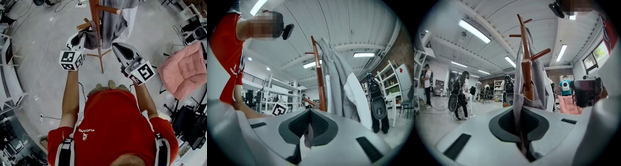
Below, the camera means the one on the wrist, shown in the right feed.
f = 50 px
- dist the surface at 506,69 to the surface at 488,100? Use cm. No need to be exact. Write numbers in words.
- two hundred ninety-eight centimetres
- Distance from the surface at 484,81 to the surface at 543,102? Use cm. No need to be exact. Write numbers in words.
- six hundred sixty-six centimetres
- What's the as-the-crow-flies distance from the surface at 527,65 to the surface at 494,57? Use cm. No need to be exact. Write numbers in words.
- three hundred fourteen centimetres
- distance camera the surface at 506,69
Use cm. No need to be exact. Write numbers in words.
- four hundred five centimetres
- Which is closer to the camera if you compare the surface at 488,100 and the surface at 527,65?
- the surface at 527,65
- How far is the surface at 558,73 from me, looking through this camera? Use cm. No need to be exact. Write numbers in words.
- three hundred six centimetres
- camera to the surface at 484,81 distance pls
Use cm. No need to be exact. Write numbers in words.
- five hundred thirty-five centimetres
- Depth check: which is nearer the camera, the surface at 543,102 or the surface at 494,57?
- the surface at 543,102
